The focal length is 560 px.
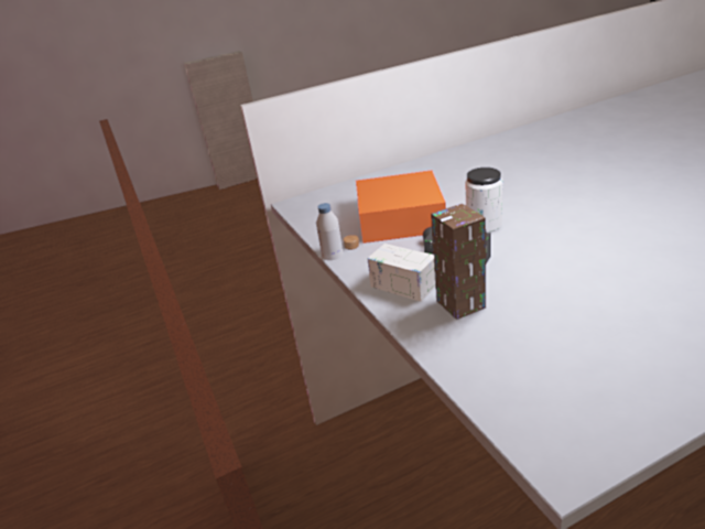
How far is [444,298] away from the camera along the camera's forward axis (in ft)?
3.612

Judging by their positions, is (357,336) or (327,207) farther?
(357,336)

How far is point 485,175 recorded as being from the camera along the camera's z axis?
1297mm

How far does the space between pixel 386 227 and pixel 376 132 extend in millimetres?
489

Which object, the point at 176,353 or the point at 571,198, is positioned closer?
the point at 176,353

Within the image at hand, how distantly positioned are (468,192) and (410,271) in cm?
30.7

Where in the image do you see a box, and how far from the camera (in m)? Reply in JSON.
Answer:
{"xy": [402, 271], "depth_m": 1.135}

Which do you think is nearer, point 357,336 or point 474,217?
point 474,217

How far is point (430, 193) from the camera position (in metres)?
1.382

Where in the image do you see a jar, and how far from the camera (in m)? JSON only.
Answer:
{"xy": [485, 195], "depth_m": 1.293}

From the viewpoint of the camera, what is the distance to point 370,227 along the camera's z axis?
1.359 metres

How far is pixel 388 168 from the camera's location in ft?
5.807

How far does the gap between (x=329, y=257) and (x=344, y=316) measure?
69.3cm

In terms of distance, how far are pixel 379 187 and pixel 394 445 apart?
1032 millimetres

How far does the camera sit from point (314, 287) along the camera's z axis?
1881 millimetres

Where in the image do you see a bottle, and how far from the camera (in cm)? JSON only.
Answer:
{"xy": [328, 233], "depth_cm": 129.5}

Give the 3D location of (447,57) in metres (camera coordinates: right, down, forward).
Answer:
(0.292, -0.633, 1.730)

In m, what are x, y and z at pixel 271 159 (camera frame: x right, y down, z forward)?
(-0.233, -0.302, 1.623)

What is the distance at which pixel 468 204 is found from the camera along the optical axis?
52.42 inches

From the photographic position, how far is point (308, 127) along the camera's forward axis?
5.351 feet
